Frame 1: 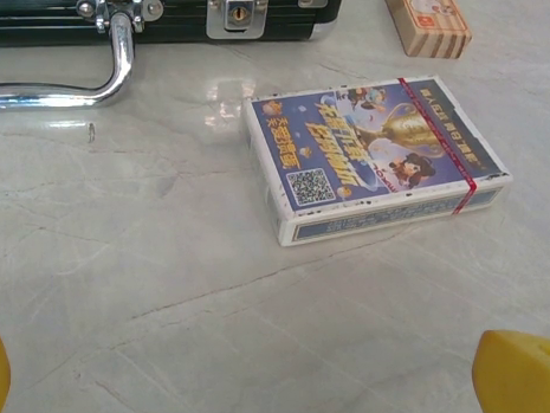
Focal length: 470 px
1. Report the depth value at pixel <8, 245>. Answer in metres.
Roughly 0.152m.
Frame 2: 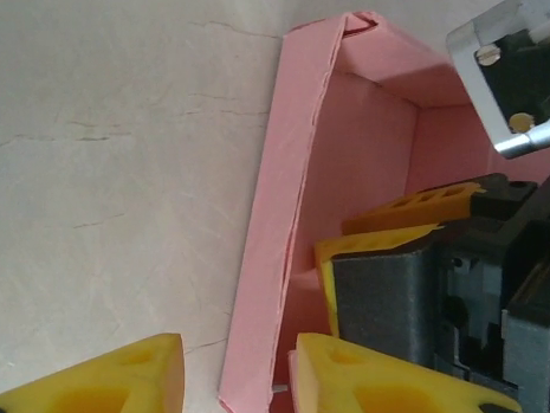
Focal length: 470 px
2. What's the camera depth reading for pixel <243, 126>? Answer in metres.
Looks like 0.179m.
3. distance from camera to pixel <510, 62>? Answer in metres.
Estimated at 0.121m.
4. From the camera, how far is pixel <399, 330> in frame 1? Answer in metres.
I'd say 0.156m.
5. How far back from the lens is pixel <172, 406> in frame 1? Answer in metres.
I'd say 0.133m.
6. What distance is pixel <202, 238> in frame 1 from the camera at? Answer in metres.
Roughly 0.164m.
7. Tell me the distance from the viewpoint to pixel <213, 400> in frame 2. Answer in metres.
0.182m.
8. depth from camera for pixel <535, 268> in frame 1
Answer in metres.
It's about 0.177m away.
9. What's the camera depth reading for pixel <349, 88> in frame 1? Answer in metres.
0.192m, roughly.
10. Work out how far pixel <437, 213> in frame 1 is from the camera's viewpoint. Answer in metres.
Roughly 0.179m from the viewpoint.
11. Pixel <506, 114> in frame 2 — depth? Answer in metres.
0.126m or so.
